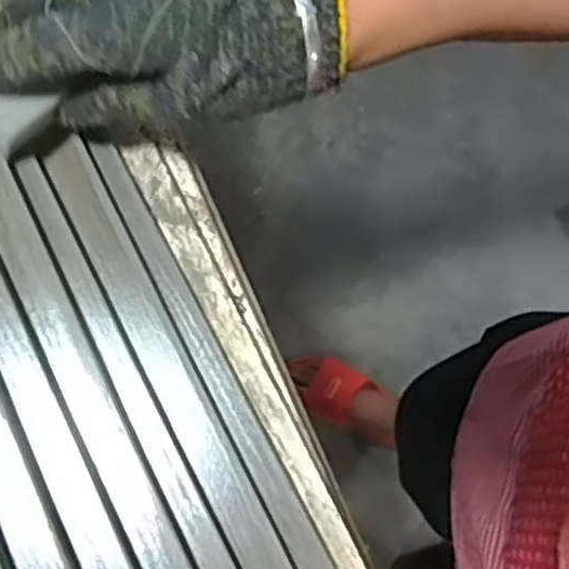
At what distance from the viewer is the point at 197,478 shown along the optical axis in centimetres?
32.5

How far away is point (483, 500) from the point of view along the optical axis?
59.2 centimetres

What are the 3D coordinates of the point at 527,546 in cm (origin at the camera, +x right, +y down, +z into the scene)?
(14.3, 15.8, 48.5)

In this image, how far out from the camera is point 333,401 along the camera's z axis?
1.25m

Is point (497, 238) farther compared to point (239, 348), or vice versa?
point (497, 238)

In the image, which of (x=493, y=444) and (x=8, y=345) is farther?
(x=493, y=444)

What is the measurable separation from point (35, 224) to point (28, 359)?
0.06 m

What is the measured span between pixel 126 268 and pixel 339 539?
0.523 ft

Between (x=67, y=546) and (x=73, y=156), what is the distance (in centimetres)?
18.1

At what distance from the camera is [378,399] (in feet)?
4.13

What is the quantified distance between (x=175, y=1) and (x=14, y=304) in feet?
0.47

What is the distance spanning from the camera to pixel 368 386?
1262mm

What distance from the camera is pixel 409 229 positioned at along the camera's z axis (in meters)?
1.37

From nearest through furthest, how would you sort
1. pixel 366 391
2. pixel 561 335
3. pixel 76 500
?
pixel 76 500
pixel 561 335
pixel 366 391

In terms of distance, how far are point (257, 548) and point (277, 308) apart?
0.97 metres

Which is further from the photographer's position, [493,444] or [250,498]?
[493,444]

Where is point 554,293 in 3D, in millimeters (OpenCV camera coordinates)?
(475, 14, 1425)

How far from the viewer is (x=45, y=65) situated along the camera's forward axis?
0.29 metres

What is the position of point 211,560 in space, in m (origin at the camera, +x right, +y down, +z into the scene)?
(-0.031, 0.114, 0.312)

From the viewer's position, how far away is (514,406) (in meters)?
0.64

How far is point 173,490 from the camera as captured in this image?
31.7 centimetres

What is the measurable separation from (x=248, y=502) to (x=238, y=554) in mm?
22

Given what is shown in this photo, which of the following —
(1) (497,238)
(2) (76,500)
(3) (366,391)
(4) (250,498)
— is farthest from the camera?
(1) (497,238)
